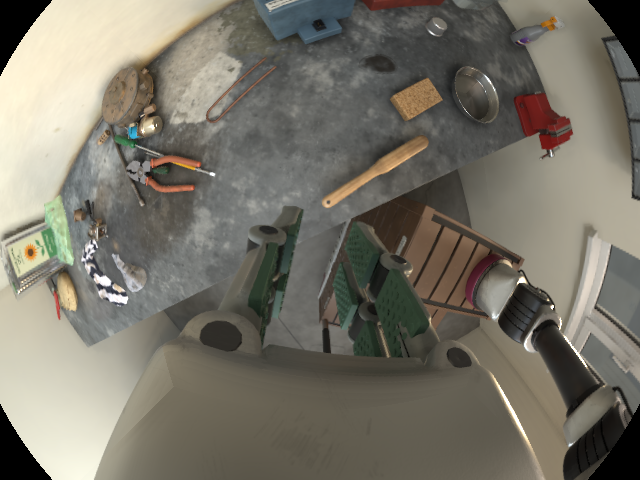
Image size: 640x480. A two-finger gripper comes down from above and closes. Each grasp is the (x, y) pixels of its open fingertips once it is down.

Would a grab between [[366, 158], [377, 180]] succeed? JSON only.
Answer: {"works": true}

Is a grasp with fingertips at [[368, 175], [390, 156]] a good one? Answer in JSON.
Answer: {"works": false, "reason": "too_narrow"}

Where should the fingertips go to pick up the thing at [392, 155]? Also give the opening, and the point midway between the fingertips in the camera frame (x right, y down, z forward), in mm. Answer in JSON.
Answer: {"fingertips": [[369, 159], [381, 179]], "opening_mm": 50, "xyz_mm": [116, -150, 431]}

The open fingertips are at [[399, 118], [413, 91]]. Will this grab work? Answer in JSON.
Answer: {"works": false, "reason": "finger_hits_object"}

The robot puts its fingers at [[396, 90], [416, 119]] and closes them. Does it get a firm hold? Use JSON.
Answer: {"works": true}

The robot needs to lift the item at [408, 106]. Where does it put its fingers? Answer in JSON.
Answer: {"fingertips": [[404, 85], [425, 115]]}

